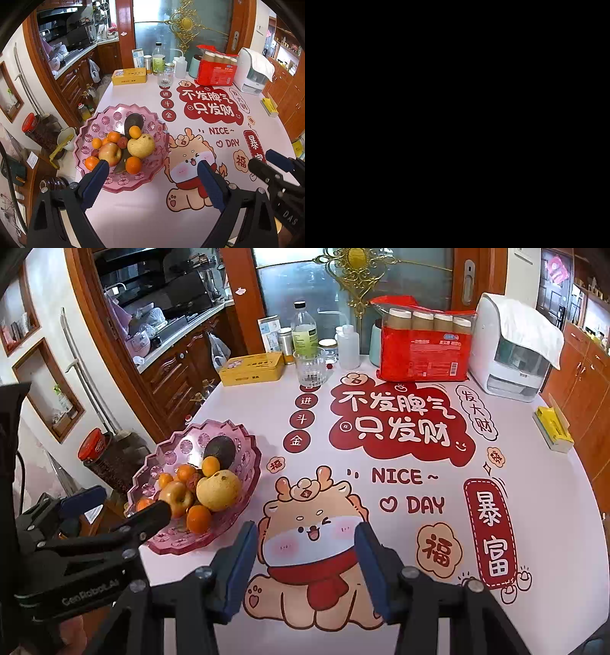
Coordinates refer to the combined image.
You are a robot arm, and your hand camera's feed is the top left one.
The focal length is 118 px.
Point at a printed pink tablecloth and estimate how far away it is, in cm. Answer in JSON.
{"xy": [209, 106], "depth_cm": 47.3}
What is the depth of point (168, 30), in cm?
49.7
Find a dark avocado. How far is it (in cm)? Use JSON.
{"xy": [133, 121], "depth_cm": 32.5}
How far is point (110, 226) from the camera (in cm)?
21.8
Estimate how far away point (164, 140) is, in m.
0.298
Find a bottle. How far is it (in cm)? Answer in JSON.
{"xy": [158, 57], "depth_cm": 53.4}
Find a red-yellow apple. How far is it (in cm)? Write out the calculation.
Location: (109, 155)
Edges: (100, 146), (119, 159)
Apparent span = sqrt((119 - 100)**2 + (159 - 146)**2) = 23 px
Actual span ~ 5.9 cm
Distance from the camera = focal length * actual span / apparent span = 118 * 5.9 / 23 = 30.3 cm
